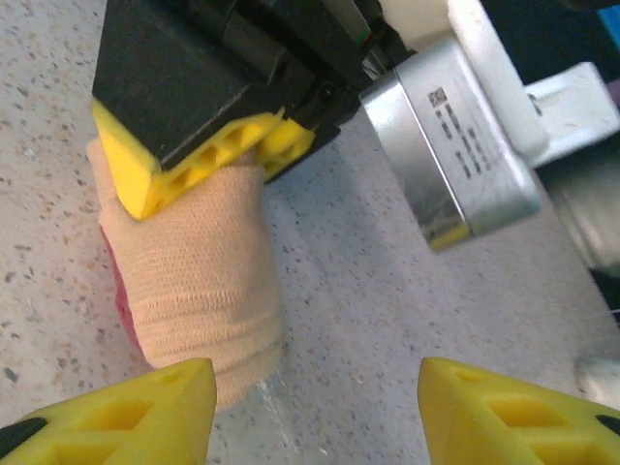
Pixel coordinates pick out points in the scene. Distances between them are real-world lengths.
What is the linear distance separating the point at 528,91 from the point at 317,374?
0.526ft

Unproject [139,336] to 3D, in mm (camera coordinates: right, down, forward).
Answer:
(-57, 33, 125)

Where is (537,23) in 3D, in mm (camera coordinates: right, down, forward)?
(296, -279, 492)

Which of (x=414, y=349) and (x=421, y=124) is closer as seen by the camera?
(x=421, y=124)

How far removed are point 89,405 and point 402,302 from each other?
8.66 inches

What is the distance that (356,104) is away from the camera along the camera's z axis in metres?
0.136

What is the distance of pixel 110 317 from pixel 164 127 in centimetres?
8.8

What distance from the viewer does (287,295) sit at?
20.6 centimetres

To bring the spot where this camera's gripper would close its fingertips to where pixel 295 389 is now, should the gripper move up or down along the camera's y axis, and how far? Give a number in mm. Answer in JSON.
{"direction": "down", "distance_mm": 42}

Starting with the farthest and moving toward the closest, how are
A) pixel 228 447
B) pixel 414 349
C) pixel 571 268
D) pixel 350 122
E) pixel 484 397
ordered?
pixel 571 268 → pixel 350 122 → pixel 414 349 → pixel 228 447 → pixel 484 397

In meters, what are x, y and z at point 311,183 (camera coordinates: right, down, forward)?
(0.000, -0.035, 0.248)

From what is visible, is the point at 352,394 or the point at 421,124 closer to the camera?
the point at 421,124

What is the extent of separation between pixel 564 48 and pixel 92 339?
0.598m

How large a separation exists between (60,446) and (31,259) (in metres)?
0.110

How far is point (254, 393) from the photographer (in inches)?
6.91

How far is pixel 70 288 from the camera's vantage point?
0.479 feet

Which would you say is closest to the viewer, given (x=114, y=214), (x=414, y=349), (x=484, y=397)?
(x=484, y=397)

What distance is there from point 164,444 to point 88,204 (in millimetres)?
130

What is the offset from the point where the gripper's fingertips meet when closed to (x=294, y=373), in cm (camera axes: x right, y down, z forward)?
(-1.0, 3.5, 9.9)

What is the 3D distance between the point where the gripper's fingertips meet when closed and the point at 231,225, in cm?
5.6

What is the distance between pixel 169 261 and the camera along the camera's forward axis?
0.393 ft

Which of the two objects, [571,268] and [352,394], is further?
[571,268]

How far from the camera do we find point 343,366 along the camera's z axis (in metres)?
0.212

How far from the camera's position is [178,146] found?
10.3 cm

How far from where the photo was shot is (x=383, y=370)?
229 mm

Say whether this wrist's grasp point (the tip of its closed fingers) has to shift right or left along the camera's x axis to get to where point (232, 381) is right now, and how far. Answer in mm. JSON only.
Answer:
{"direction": "left", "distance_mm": 27}

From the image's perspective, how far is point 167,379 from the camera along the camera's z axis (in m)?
0.079
